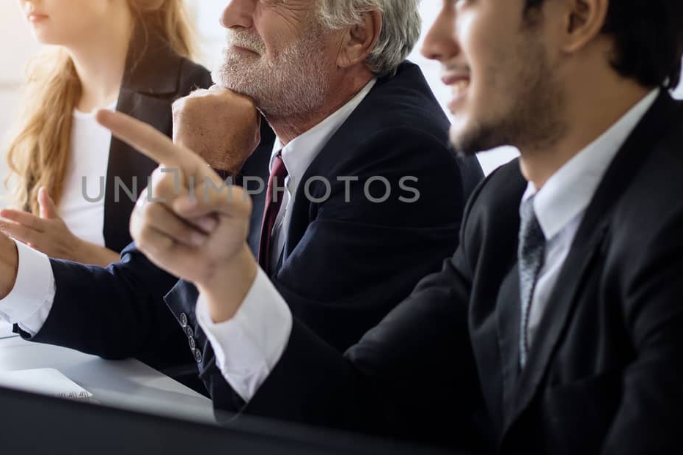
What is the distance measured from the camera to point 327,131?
69.4 inches

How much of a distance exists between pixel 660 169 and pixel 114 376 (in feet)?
2.78

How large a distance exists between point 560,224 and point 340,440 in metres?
0.57

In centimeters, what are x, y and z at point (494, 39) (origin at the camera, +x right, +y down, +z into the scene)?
(15, -19, 112)

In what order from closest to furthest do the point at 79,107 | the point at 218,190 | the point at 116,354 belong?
the point at 218,190 → the point at 116,354 → the point at 79,107

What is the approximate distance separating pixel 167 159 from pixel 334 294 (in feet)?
1.84

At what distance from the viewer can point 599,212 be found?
103cm

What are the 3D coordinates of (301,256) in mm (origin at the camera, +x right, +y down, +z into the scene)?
(-57, 41, 1563)

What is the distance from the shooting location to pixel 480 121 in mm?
1140

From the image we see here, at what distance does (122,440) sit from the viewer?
0.64 m

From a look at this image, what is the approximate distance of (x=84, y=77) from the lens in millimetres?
2580

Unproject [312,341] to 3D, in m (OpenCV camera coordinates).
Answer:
(-0.03, 0.13, 1.21)

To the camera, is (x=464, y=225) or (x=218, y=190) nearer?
(x=218, y=190)

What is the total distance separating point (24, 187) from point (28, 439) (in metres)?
1.95

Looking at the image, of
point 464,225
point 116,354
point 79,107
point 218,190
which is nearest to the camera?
point 218,190

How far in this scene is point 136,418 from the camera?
2.10ft

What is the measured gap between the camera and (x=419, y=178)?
1.61 m

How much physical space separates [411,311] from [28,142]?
58.2 inches

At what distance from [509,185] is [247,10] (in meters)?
0.73

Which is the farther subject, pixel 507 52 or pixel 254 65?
pixel 254 65

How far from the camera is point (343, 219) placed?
1574 millimetres

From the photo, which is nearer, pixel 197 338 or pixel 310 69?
pixel 197 338

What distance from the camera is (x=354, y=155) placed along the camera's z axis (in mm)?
1621
